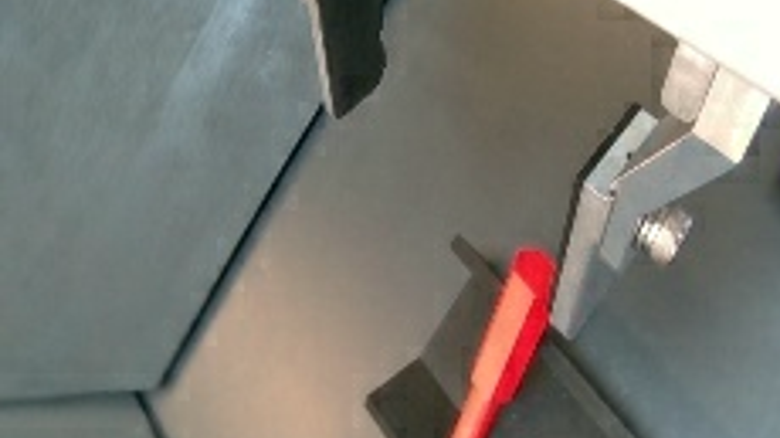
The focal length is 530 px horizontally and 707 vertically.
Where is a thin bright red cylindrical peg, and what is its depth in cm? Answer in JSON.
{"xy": [520, 320], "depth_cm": 21.7}
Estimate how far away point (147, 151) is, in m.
0.353
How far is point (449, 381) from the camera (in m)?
0.301
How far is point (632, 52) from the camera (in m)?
0.290
